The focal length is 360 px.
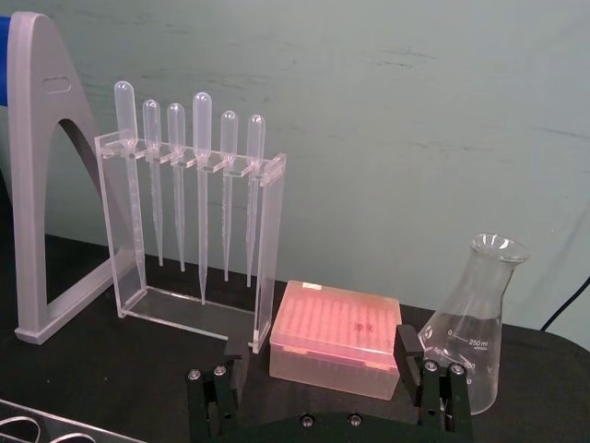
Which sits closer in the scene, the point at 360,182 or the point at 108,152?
the point at 108,152

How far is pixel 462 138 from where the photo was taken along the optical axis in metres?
0.609

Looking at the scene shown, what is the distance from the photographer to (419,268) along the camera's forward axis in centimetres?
72.4

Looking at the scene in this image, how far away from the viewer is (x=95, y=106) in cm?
72.3

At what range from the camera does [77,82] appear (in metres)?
0.325

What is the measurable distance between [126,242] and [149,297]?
8.1 cm

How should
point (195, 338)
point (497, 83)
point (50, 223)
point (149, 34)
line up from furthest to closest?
point (50, 223) → point (149, 34) → point (497, 83) → point (195, 338)

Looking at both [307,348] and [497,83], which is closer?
[307,348]

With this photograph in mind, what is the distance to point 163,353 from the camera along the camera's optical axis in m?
0.343

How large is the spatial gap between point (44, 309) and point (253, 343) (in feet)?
0.649

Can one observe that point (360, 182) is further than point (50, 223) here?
No

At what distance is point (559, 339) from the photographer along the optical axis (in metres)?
0.406

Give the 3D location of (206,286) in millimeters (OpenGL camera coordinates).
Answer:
(-105, -77, -437)

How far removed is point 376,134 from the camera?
0.632 meters

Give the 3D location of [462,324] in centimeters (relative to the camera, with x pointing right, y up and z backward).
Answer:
(13.4, -8.2, -28.9)

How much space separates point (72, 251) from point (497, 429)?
0.516 m

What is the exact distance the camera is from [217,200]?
72.4 cm

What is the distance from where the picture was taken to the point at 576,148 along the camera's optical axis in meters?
0.582

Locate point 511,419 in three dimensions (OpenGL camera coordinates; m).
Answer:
(0.188, -0.171, -0.312)

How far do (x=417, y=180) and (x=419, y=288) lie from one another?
234mm

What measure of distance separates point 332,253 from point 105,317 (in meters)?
0.464

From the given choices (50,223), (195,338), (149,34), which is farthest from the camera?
(50,223)

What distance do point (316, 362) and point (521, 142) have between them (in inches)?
20.45
